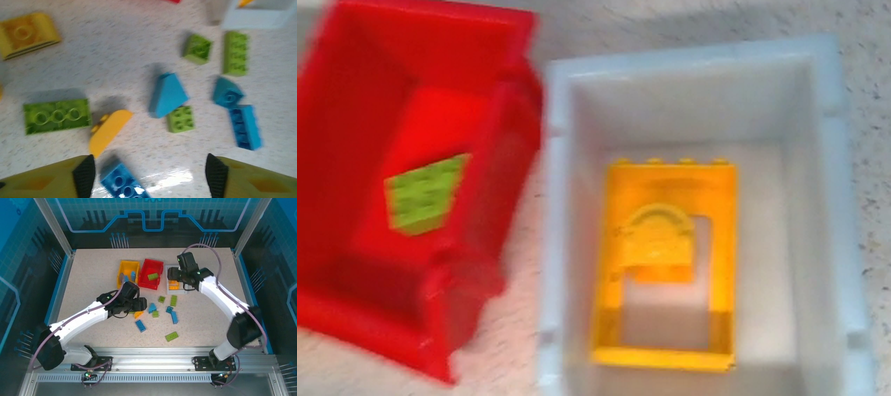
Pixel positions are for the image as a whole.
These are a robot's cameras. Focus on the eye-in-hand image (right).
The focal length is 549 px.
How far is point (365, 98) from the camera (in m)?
0.316
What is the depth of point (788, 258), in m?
0.278
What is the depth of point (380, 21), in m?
0.288
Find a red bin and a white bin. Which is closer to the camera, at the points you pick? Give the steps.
Red bin: pixel (494, 144), depth ≈ 24.7 cm
White bin: pixel (563, 258), depth ≈ 22.4 cm
Comparison: 22.4 < 24.7
Answer: white bin
